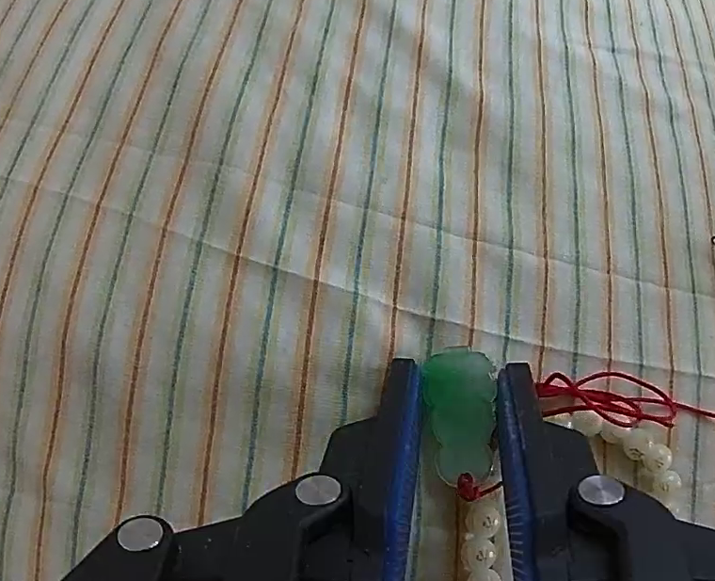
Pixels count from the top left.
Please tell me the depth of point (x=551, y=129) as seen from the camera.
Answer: I'd estimate 6.0 inches.
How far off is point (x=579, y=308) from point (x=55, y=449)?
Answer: Just about 5.1 inches.
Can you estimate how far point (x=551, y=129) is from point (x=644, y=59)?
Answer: I get 2.2 inches.
